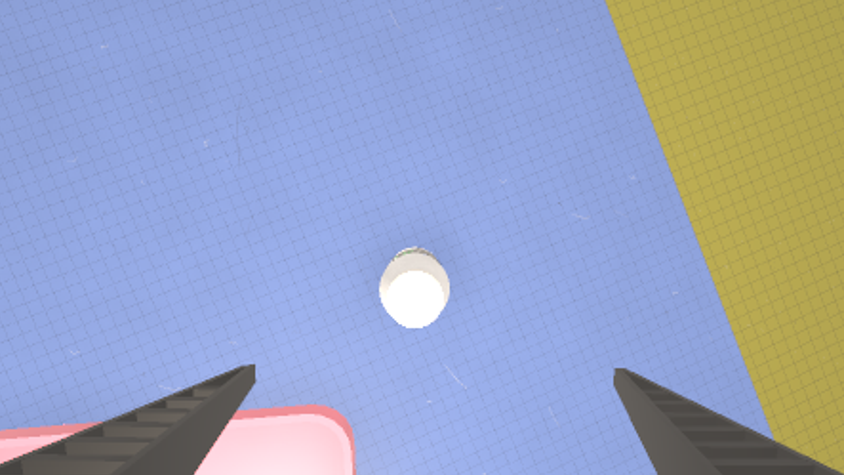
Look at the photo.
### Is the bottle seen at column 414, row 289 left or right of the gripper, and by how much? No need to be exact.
left: 2 centimeters

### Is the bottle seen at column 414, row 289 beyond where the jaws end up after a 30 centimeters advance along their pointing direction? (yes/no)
no

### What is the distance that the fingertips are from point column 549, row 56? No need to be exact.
34 centimeters

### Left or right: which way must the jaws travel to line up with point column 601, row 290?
right

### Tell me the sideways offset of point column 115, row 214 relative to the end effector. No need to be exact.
left: 26 centimeters

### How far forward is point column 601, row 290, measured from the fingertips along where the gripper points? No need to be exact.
27 centimeters

